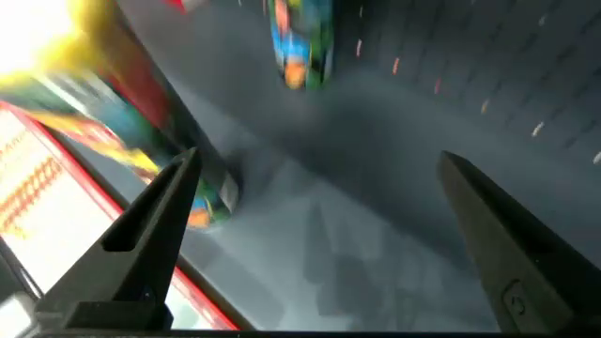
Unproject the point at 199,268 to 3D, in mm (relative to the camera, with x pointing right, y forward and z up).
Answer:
(-92, 283, -92)

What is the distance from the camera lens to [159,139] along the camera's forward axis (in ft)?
0.565

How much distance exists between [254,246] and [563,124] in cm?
31.2

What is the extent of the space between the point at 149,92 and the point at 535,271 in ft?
0.546

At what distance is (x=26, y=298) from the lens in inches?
16.40

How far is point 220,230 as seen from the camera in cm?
30.2

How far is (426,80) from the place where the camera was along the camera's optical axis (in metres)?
0.347

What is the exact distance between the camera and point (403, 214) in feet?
0.971

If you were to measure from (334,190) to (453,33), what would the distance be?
0.189m

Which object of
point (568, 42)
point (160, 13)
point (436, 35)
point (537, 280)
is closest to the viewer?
point (537, 280)

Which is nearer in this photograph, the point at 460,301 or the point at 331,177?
the point at 460,301

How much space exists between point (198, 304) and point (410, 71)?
0.329 metres

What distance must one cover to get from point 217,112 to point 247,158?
3.22 inches

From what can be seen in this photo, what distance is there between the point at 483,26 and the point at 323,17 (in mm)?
142

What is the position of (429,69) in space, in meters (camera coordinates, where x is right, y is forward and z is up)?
(0.143, 0.335, 0.109)

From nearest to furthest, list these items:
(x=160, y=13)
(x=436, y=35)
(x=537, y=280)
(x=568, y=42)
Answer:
1. (x=537, y=280)
2. (x=568, y=42)
3. (x=436, y=35)
4. (x=160, y=13)

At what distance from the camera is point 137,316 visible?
61 mm

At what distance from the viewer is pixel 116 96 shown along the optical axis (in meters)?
0.136

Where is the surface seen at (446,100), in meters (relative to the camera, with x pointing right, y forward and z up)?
(0.168, 0.348, 0.077)

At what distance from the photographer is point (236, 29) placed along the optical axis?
0.456 m

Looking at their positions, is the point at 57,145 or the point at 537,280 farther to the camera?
the point at 57,145

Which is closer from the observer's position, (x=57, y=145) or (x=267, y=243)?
(x=267, y=243)

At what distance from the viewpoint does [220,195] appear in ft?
0.886
